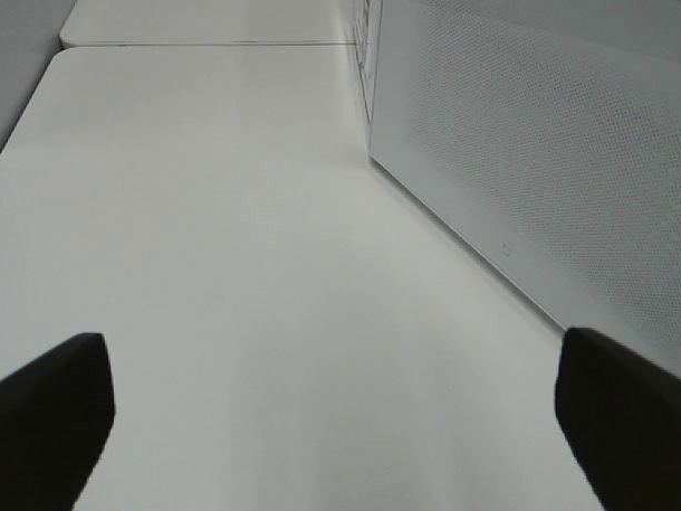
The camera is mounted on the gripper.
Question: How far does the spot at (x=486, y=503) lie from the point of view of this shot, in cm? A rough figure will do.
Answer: Close to 32 cm.

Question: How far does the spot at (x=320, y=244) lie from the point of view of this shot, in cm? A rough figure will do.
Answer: Close to 45 cm.

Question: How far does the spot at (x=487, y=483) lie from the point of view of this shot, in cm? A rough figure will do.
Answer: Close to 33 cm.

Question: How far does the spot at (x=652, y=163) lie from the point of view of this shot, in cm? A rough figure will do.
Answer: Close to 27 cm.

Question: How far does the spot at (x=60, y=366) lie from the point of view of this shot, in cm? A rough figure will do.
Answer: Close to 10 cm.

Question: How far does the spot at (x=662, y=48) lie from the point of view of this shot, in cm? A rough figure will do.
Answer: Close to 25 cm.

